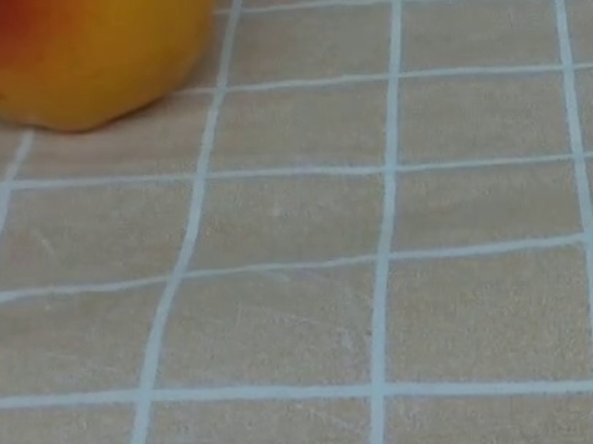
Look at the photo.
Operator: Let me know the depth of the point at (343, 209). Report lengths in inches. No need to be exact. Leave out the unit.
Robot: 13
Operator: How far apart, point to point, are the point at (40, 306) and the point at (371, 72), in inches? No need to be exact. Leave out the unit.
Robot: 4
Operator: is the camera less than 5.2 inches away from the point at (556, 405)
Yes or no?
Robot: no
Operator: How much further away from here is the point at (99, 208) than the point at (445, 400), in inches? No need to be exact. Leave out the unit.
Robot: 3
